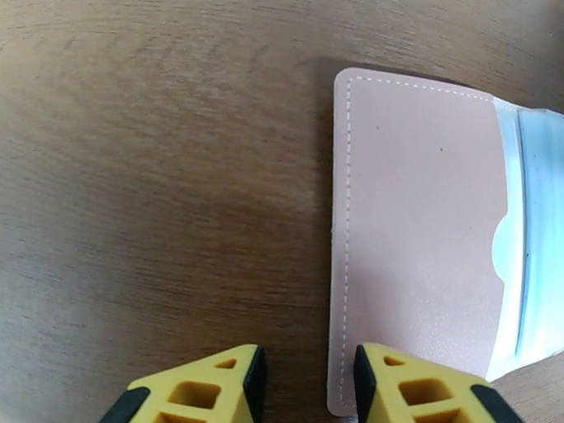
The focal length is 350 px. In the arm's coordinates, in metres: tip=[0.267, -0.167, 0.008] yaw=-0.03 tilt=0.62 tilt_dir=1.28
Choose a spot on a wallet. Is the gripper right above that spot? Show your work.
Wallet: at (477, 239)
Going straight down, the gripper lands at: (324, 351)
Offset right in the picture ≈ 0.047 m
Offset up in the picture ≈ 0.030 m
Picture right, in the arm's axes = (cos(yaw), sin(yaw)) = (cos(-0.03), sin(-0.03)) = (1.000, -0.030)
Picture up, in the arm's axes = (-sin(yaw), cos(yaw)) = (0.030, 1.000)
Move = offset right × picture right + offset up × picture up = 0.047 × (1.000, -0.030) + 0.030 × (0.030, 1.000) = (0.048, 0.029) m
Goal = tip + move = (0.267, -0.167) + (0.048, 0.029) = (0.315, -0.138) m
Distance to move = √(0.048² + 0.029²) = 0.056 m
Lined up (within 0.02 m)? 0.056 ≥ 0.02, so no
